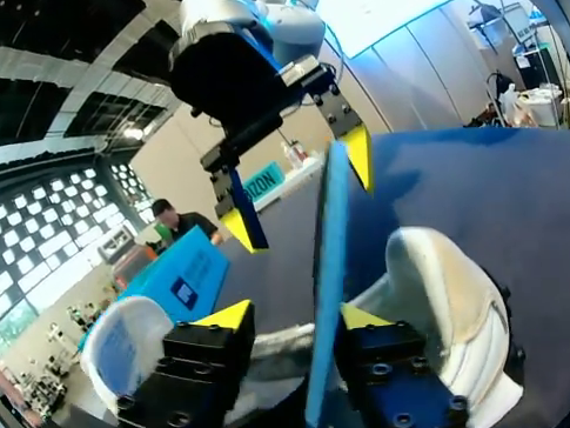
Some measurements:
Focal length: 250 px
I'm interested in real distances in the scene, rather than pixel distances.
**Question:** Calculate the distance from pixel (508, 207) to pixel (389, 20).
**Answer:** 5.9 ft.

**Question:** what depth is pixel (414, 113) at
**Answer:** 6.3 ft.

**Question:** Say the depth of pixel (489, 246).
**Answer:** 0.6 ft.

